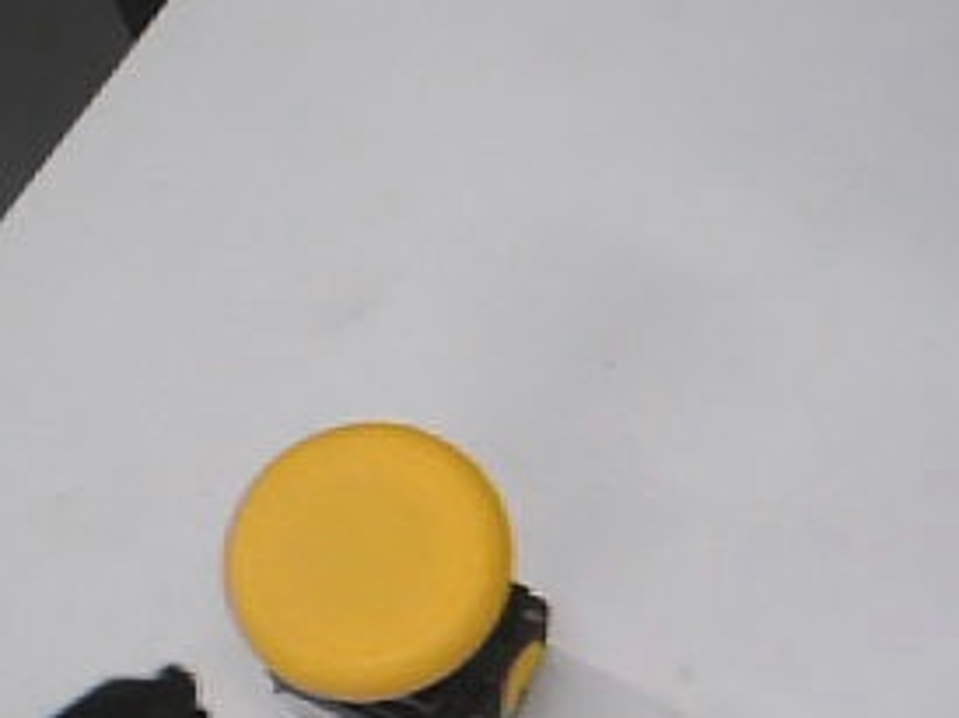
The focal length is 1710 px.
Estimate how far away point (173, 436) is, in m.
0.31
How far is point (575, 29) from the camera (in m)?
0.35
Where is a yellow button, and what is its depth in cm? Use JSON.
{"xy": [369, 541], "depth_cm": 22.8}
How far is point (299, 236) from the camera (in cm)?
33.1
